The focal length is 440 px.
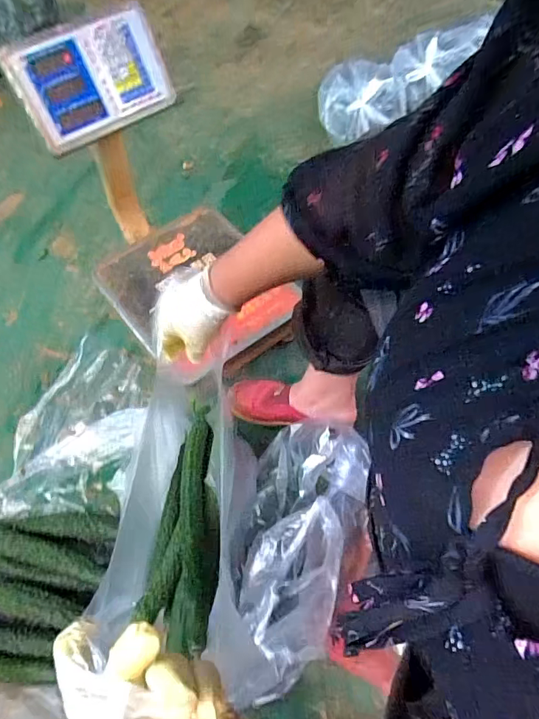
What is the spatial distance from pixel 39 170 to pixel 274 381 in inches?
33.00

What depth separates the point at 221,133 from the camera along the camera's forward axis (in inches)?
50.20

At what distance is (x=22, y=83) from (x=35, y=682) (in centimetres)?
87.0

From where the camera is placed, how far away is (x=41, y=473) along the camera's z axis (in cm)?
73.7

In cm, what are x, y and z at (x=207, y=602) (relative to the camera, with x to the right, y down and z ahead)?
(-7.2, 28.1, 48.2)

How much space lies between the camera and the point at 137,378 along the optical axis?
0.85 m

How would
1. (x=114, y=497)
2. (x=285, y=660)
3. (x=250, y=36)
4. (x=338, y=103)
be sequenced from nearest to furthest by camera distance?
1. (x=285, y=660)
2. (x=114, y=497)
3. (x=338, y=103)
4. (x=250, y=36)

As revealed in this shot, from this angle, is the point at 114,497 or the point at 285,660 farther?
the point at 114,497

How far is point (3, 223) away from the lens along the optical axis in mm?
1002

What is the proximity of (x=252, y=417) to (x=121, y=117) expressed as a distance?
55.4cm

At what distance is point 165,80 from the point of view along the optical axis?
783 millimetres

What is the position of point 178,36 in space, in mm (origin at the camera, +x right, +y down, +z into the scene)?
(-329, -1120, 1644)

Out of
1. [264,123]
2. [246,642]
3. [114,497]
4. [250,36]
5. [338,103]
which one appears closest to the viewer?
[246,642]

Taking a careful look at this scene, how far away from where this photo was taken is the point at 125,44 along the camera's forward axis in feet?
2.44

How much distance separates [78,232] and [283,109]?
2.397 feet

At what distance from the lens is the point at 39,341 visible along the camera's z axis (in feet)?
2.92

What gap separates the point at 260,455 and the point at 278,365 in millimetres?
250

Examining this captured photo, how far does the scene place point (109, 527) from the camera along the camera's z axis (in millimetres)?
677

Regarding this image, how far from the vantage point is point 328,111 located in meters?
1.16

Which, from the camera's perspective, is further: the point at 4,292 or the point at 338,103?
the point at 338,103

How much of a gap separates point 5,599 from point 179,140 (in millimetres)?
1135

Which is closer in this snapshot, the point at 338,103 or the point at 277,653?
the point at 277,653

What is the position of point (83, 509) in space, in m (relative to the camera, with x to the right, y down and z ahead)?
(-0.324, 0.263, 0.722)
